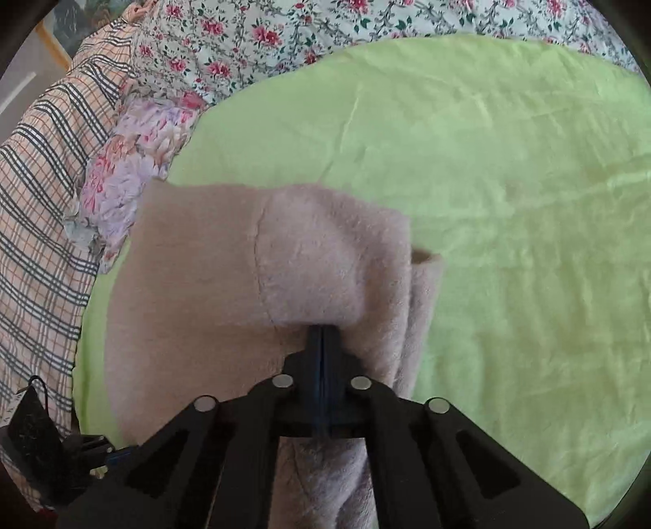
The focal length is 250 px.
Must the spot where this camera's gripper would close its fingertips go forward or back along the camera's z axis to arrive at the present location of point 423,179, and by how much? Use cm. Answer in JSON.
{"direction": "forward", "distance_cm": 3.9}

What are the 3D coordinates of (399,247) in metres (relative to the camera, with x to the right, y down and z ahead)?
(0.040, -0.012, 0.127)

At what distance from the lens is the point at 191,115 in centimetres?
42.5

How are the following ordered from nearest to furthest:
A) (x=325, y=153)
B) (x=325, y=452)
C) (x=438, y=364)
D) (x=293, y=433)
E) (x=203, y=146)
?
(x=293, y=433) < (x=325, y=452) < (x=438, y=364) < (x=325, y=153) < (x=203, y=146)

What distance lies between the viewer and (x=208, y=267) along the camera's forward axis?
6.13 inches

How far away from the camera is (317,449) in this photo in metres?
0.09

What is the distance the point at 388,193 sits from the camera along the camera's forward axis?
178 millimetres

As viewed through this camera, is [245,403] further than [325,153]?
No

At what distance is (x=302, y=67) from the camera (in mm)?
286

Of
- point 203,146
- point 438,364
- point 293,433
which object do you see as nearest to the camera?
point 293,433

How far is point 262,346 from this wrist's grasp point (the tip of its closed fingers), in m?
0.04

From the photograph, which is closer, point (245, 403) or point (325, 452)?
point (245, 403)

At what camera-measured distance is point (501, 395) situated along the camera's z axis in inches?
3.52

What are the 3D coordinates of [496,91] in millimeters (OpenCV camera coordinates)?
(169, -174, 152)

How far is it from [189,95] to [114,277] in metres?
0.41

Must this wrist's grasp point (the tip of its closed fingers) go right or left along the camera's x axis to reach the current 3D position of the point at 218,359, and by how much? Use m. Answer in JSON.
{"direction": "left", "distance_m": 0.064}

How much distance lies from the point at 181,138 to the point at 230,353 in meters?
0.52

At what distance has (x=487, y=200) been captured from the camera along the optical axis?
140 mm

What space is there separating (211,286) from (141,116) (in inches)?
21.77

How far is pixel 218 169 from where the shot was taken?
12.17 inches

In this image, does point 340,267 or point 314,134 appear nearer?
point 340,267

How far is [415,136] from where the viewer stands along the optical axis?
0.18 meters

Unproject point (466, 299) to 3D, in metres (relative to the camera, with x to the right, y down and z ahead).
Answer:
(0.080, 0.016, 0.124)

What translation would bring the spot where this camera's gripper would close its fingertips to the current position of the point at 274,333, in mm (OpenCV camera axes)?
(-28, -2, 4)

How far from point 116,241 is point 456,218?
22.74 inches

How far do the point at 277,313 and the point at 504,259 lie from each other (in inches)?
5.41

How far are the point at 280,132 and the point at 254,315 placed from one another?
0.23 meters
